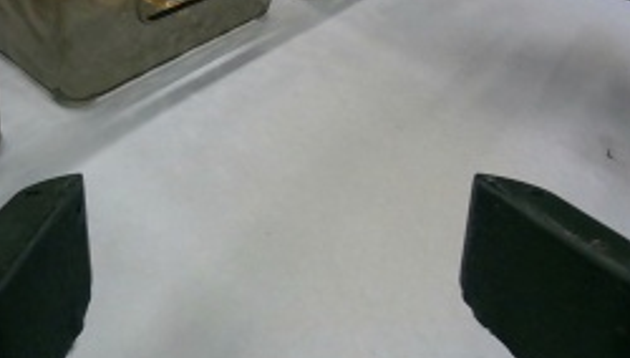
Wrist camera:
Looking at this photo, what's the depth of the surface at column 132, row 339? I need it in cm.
16 cm.
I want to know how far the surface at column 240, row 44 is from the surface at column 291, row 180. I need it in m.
0.10 m.
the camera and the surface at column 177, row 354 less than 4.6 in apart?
Nope.
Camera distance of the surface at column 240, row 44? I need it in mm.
292 mm.
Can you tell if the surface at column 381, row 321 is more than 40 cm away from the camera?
Nope.
